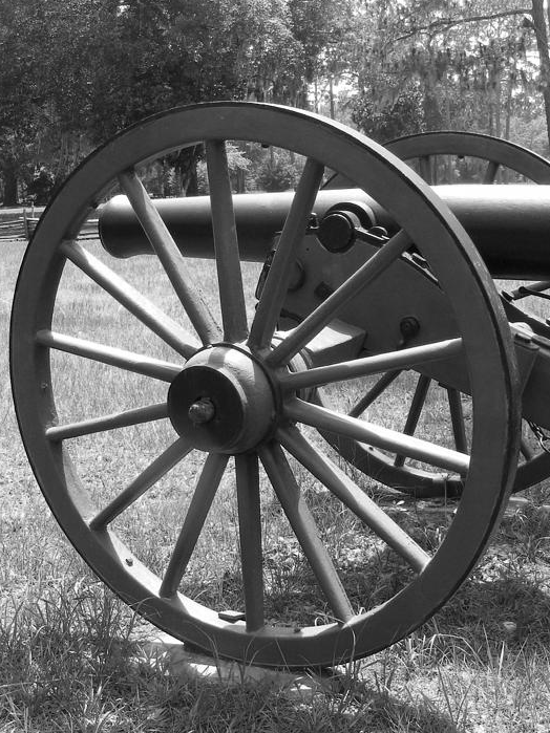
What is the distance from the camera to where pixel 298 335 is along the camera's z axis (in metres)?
2.35

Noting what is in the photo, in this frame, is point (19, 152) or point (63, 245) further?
point (19, 152)

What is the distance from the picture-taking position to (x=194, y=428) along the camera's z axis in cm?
240

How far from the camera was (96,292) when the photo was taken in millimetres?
11636

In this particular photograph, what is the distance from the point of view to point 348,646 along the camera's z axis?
2.28m

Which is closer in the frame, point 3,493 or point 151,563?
point 151,563

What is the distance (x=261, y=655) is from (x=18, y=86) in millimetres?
28496

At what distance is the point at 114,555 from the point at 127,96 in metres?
25.8

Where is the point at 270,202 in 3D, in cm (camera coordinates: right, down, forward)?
(-2, -57, 308)

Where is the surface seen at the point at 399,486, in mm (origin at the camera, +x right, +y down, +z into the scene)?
(543, 522, 3866)

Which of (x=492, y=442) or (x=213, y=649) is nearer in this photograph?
(x=492, y=442)

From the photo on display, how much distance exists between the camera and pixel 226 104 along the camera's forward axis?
2.31m

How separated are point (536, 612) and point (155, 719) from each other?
4.10 ft

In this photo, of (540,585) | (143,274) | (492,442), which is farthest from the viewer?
(143,274)

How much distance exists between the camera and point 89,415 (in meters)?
5.31

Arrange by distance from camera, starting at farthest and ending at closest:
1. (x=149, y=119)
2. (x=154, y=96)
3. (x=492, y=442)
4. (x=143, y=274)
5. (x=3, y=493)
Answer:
(x=154, y=96), (x=143, y=274), (x=3, y=493), (x=149, y=119), (x=492, y=442)

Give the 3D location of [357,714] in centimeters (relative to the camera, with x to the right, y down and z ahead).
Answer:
(21, 89, 227)

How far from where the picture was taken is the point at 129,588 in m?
2.59

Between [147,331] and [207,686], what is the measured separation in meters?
6.28

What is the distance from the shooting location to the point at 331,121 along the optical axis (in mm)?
2128

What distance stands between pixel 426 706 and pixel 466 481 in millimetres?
656

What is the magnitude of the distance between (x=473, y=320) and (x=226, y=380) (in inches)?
26.6

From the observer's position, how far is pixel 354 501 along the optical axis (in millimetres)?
2324
